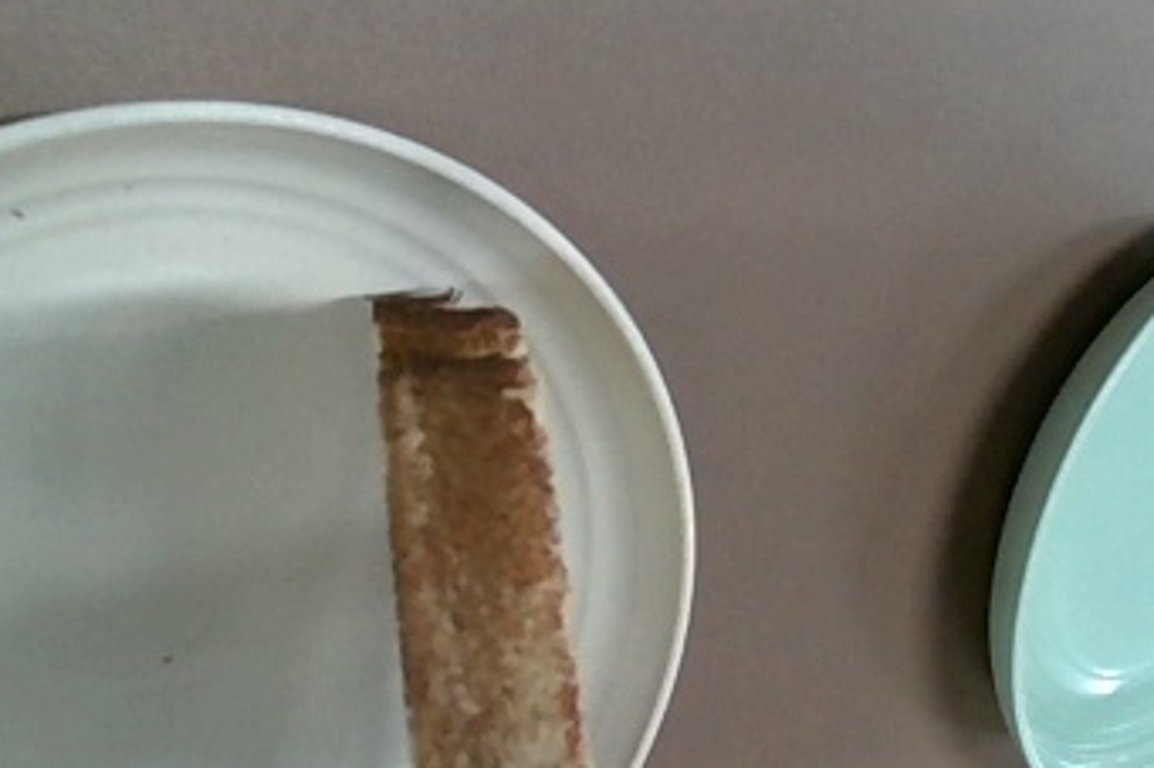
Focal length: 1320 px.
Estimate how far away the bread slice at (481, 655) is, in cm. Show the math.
Physical size ≈ 1.5 cm
Opposite edges: (405, 663), (570, 647)
Size in the image = √((570 - 405)² + (663 - 647)²) = 166 px
Depth = focal length · physical size / size in the image = 1320 · 1.5 / 166 = 11.9 cm
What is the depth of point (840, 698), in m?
0.362
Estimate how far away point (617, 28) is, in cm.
26.0
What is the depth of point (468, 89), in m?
0.247
